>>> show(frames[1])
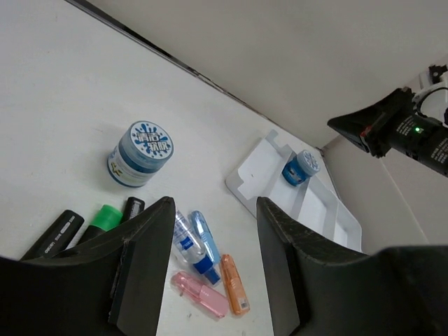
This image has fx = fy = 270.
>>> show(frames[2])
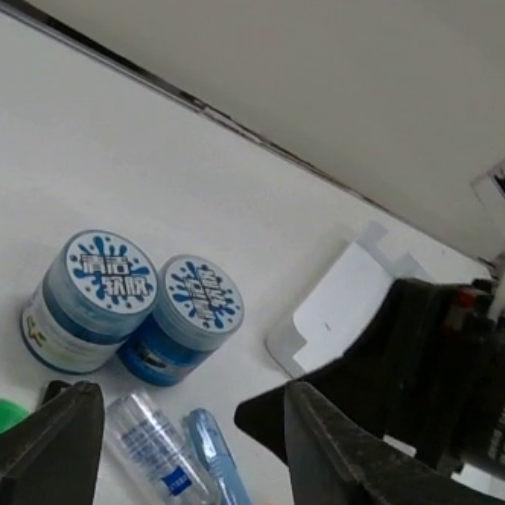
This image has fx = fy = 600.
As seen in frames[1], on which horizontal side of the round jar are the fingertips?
right
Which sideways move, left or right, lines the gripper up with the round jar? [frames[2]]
left
